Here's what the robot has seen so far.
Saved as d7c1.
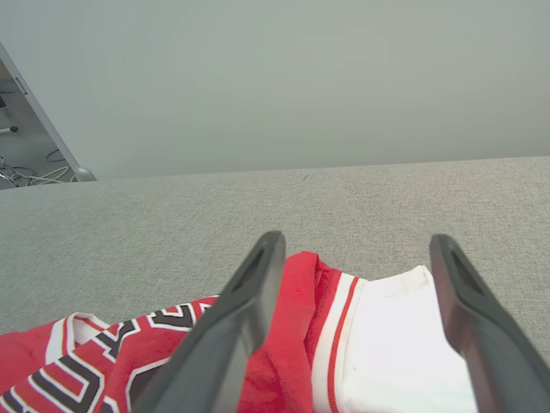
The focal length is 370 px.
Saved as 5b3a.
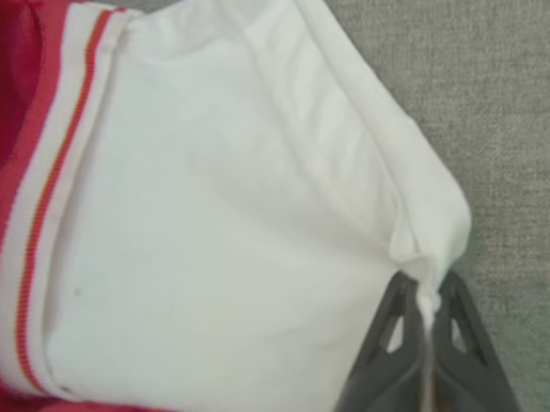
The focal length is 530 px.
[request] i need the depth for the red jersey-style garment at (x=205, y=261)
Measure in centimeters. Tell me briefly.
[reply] 12.7 cm, roughly.
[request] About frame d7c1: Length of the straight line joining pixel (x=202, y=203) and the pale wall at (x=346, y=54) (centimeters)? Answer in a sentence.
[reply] I'd say 32.3 cm.
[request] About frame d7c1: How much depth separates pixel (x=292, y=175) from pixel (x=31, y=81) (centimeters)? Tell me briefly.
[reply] Just about 36.0 cm.
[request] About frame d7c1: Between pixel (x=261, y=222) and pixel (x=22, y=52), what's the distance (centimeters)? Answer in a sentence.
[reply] That's roughly 68.7 cm.
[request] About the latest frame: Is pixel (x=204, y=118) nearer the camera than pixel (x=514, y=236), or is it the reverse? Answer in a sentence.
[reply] Pixel (x=514, y=236) is closer to the camera.
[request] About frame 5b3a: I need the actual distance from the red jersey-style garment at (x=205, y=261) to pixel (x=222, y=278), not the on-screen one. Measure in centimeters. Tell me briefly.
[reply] Approximately 0.6 cm.
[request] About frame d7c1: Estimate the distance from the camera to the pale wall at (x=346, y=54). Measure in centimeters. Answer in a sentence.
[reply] I'd say 55.2 cm.
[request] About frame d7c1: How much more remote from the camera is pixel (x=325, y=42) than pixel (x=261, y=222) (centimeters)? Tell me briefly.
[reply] Close to 18.5 cm.
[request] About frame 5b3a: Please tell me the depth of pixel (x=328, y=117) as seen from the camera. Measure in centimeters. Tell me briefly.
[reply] Close to 12.1 cm.
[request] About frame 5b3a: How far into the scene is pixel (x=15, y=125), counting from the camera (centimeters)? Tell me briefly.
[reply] Looks like 15.2 cm.
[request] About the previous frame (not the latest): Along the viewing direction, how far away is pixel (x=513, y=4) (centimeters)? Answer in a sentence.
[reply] It's 43.1 cm away.
